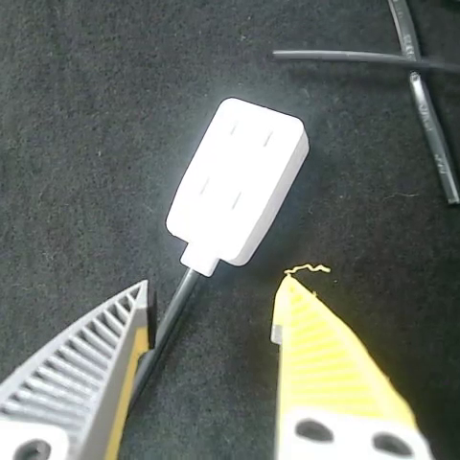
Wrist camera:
Locate a white outlet socket with one point. x=237, y=192
